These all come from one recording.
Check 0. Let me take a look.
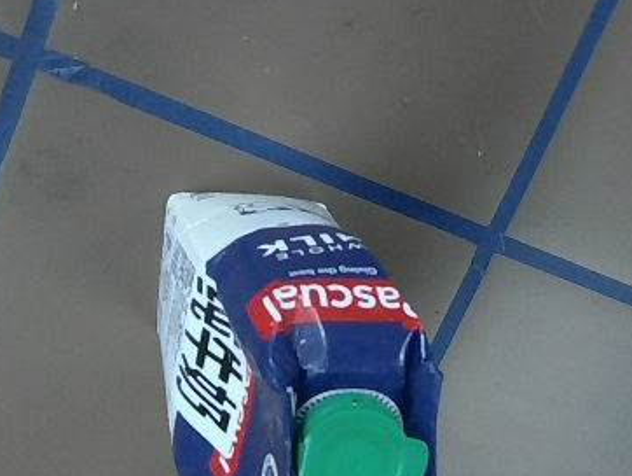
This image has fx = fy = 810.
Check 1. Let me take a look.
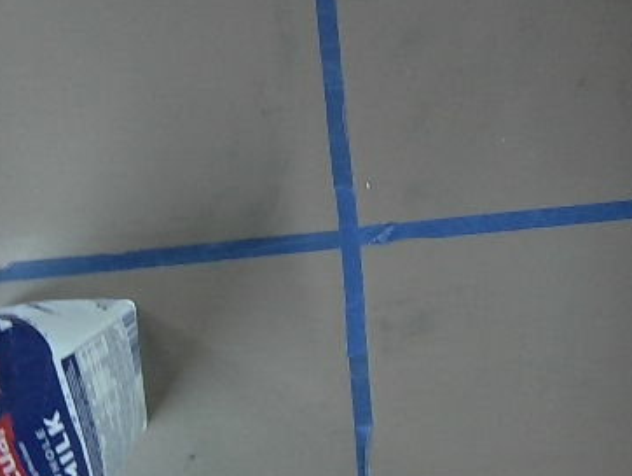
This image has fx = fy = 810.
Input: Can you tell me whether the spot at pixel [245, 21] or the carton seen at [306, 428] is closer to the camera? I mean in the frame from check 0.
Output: That would be the carton seen at [306, 428].
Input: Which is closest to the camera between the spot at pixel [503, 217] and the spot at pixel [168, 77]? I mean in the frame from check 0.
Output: The spot at pixel [168, 77] is nearer.
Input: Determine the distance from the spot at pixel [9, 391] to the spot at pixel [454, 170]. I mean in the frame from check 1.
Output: It's about 24.3cm.
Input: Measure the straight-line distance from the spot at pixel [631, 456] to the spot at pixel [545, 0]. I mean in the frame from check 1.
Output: Estimated: 24.2cm.
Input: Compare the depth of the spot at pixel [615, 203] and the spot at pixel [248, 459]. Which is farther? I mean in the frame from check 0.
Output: The spot at pixel [615, 203] is deeper.
